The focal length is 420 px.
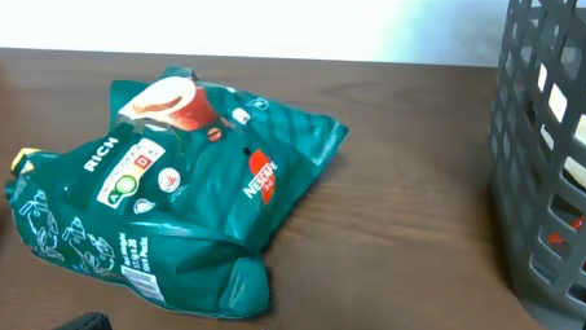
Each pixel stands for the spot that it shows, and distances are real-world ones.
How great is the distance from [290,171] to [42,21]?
0.531m

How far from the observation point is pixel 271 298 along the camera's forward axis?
0.926 ft

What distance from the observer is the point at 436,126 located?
45.9 cm

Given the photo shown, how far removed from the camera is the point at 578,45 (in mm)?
175

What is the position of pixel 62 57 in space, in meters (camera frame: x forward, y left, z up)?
(0.635, 0.335, 0.156)

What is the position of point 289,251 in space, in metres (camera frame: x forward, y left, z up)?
(0.316, 0.003, -0.066)

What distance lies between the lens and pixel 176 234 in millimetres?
235

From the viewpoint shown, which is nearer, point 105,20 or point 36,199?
point 36,199

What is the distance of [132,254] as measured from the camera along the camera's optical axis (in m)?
0.238

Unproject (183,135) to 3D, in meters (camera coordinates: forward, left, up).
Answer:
(0.273, 0.070, 0.019)

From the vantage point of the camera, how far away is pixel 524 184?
0.826 ft

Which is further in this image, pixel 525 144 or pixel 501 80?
pixel 501 80

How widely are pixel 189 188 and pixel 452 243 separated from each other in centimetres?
20.0

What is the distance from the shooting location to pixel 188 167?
267 mm

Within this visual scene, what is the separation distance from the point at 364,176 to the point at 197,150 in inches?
6.80

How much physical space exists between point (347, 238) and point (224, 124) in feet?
0.417

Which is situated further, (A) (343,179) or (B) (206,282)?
(A) (343,179)

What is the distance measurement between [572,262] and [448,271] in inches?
3.84

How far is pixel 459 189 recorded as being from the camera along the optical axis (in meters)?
0.371

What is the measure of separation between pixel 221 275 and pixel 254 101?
15.4 cm

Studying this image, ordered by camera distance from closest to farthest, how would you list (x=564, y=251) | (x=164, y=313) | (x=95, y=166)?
(x=564, y=251) → (x=95, y=166) → (x=164, y=313)

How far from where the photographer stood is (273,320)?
0.880 ft

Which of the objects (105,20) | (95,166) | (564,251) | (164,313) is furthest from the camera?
(105,20)
